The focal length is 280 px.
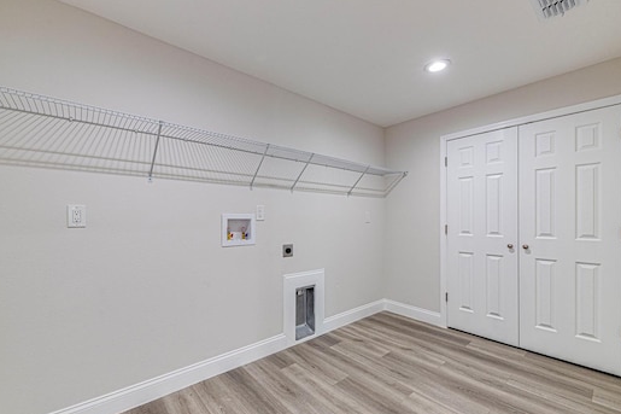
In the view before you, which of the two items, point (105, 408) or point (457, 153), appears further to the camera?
point (457, 153)

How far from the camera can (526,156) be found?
2.68 m

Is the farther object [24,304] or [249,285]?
[249,285]

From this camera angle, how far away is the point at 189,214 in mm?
1994

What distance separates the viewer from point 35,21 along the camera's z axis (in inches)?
57.8

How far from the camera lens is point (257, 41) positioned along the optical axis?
1.95 m

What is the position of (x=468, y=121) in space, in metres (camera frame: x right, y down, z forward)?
(1.61, -0.88, 3.05)

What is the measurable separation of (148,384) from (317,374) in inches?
46.5

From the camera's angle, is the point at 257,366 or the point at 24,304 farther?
the point at 257,366

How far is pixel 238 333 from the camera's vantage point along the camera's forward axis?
2226 millimetres

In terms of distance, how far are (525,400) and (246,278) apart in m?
2.10

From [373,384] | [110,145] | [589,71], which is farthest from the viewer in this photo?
[589,71]

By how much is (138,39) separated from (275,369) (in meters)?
2.56

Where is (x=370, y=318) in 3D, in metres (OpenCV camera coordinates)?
(0.70, 1.33, 3.38)

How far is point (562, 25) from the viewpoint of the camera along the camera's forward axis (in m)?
1.89

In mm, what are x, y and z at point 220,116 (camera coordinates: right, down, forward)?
(-715, -700, 2184)

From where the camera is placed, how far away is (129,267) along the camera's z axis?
5.59ft

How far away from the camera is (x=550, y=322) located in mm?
2502

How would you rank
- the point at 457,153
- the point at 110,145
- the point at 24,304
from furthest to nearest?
1. the point at 457,153
2. the point at 110,145
3. the point at 24,304

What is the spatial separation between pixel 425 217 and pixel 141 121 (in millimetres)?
2955

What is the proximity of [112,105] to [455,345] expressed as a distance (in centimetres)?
336

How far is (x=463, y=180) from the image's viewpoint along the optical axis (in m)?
3.07

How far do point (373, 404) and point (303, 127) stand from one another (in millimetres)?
2339
